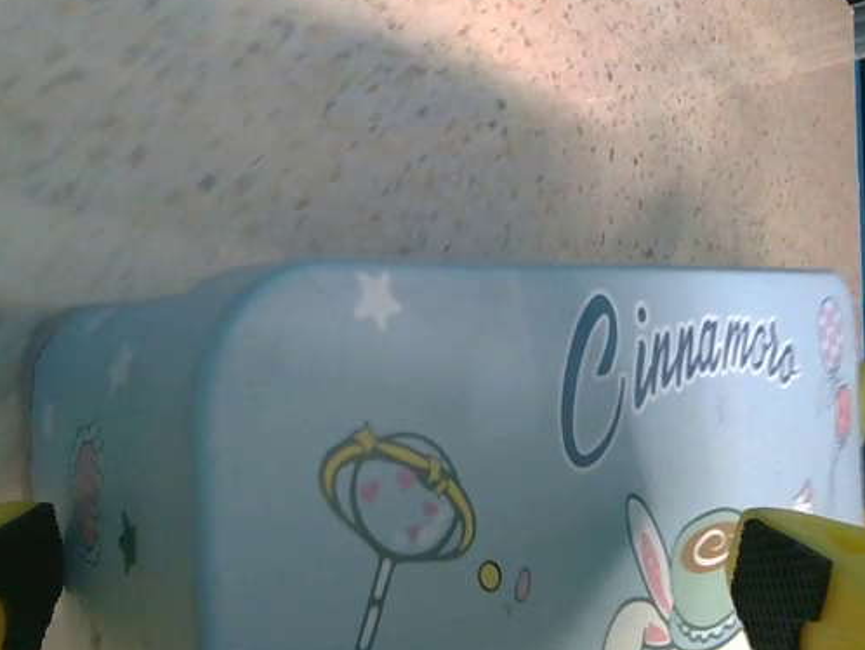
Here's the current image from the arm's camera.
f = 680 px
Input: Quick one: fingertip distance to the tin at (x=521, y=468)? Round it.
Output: 2 centimeters
